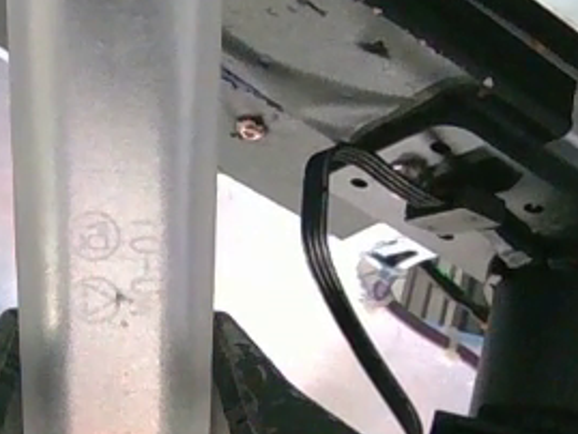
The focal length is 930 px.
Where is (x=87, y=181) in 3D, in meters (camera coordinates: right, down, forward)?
(-0.022, -0.004, 0.100)

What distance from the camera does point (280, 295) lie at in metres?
0.462

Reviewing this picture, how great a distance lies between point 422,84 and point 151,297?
19.9 cm

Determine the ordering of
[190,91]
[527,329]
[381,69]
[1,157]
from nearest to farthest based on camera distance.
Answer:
[190,91], [381,69], [527,329], [1,157]

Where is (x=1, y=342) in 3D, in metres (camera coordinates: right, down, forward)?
(-0.038, 0.016, 0.117)

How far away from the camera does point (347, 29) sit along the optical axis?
277 mm

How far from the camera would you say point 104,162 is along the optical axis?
100mm

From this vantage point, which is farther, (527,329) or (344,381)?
(344,381)

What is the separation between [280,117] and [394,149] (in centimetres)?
3.9

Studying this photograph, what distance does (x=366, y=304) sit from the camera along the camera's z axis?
43.3cm

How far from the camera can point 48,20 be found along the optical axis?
0.092 m

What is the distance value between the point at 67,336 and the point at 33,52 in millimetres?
35

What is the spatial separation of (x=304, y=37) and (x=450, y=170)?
0.071m

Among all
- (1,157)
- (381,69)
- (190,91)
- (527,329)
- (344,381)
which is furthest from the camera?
(344,381)

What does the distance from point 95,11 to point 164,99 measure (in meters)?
0.012

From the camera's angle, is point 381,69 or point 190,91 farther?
point 381,69

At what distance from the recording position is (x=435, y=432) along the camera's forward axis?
12.06 inches

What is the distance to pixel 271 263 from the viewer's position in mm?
432

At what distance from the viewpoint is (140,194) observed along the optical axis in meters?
0.102

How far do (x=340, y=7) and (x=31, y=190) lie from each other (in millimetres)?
181

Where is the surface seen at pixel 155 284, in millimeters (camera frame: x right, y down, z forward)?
(-16, 8, 107)

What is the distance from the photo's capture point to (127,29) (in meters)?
0.093
